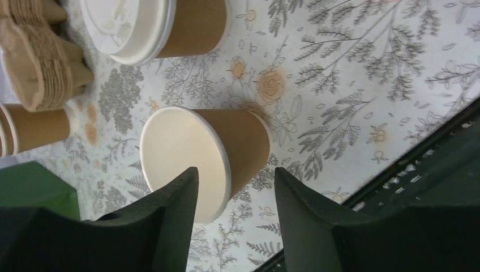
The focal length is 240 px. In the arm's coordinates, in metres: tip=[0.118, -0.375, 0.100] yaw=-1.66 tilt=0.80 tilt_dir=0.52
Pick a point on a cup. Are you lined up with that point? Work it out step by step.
Cup: at (214, 140)
Spot straight below the gripper: (288, 139)
Offset right in the image: about -0.015 m
Offset up in the image: about 0.018 m
Image right, in the arm's axes = (cos(yaw), sin(yaw)) = (cos(-1.66), sin(-1.66)) = (-0.089, -0.996)
Image up, in the arm's axes = (-sin(yaw), cos(yaw)) = (0.996, -0.089)
Move = offset right * image right + offset up * image up = -0.015 * (-0.089, -0.996) + 0.018 * (0.996, -0.089) = (0.019, 0.013) m
Target = tip + move = (0.118, -0.375) + (0.019, 0.013) = (0.137, -0.362) m
Distance to move = sqrt(0.019^2 + 0.013^2) = 0.023 m
Lined up (within 0.02 m)? 0.023 >= 0.02, so no
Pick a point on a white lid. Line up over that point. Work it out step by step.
White lid: at (129, 25)
Spot straight below the gripper: (288, 139)
Offset right in the image: about -0.070 m
Offset up in the image: about 0.086 m
Image right, in the arm's axes = (cos(yaw), sin(yaw)) = (cos(-1.66), sin(-1.66)) = (-0.089, -0.996)
Image up, in the arm's axes = (-sin(yaw), cos(yaw)) = (0.996, -0.089)
Move = offset right * image right + offset up * image up = -0.070 * (-0.089, -0.996) + 0.086 * (0.996, -0.089) = (0.092, 0.062) m
Target = tip + move = (0.118, -0.375) + (0.092, 0.062) = (0.210, -0.313) m
Distance to move = sqrt(0.092^2 + 0.062^2) = 0.111 m
Lined up before the move (within 0.02 m)? 0.111 >= 0.02, so no
